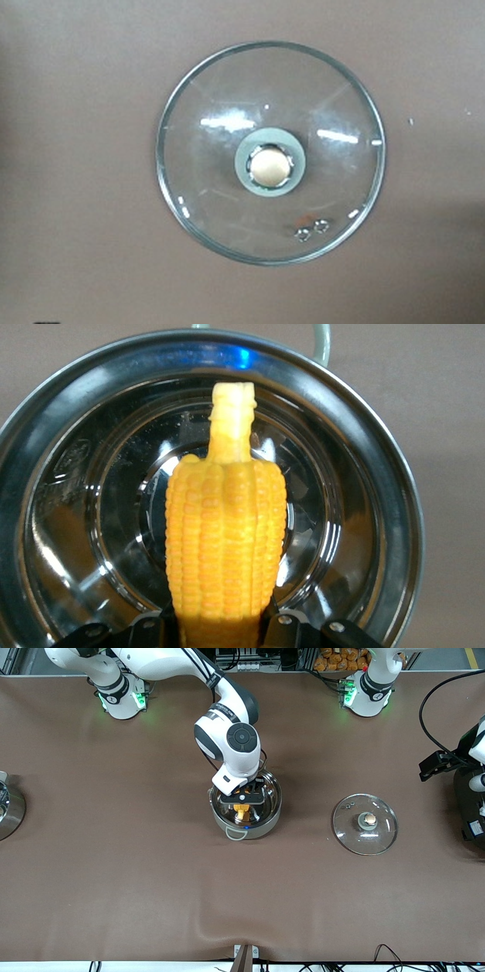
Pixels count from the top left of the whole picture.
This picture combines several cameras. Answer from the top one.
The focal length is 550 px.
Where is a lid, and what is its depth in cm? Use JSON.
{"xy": [270, 153], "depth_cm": 52.0}
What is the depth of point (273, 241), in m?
0.596
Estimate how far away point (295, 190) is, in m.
0.587
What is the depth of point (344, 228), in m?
0.591
